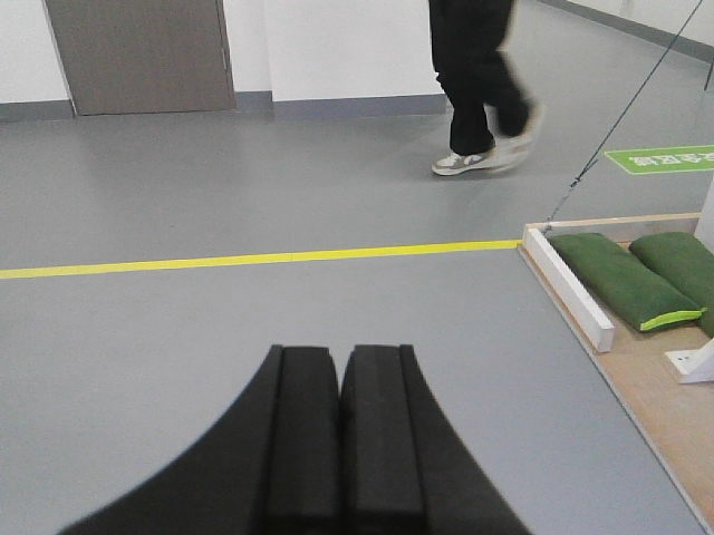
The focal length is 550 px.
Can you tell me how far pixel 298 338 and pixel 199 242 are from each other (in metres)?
0.669

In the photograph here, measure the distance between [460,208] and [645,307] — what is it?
0.812 m

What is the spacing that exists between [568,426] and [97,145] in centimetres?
255.0

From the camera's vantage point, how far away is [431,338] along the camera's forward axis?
4.805 feet

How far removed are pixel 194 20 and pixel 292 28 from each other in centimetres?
59.1

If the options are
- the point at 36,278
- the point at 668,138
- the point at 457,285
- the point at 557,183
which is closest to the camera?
the point at 457,285

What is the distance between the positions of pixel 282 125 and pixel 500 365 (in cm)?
200.8

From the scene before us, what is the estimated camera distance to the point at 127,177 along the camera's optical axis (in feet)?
8.125

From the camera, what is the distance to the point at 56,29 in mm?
3014

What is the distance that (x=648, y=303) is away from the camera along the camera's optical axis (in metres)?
1.406

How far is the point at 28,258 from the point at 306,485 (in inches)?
83.19

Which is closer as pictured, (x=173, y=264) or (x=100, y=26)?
(x=173, y=264)

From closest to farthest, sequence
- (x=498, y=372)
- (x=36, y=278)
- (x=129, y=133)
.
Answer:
(x=498, y=372) < (x=36, y=278) < (x=129, y=133)

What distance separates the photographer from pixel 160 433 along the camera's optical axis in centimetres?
123.4

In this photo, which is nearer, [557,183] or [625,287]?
[625,287]

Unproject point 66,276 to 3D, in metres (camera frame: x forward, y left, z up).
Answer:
(1.799, 0.890, -0.110)

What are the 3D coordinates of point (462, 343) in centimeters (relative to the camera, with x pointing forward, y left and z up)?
(144.2, -31.4, -26.3)

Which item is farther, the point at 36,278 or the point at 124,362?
the point at 36,278

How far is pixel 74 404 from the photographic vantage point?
1.323 meters

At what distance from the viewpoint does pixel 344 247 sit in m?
1.886

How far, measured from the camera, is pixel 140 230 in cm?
205.0

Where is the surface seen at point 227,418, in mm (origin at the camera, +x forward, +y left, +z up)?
(103, 21, -33)

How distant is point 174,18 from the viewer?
3015 mm
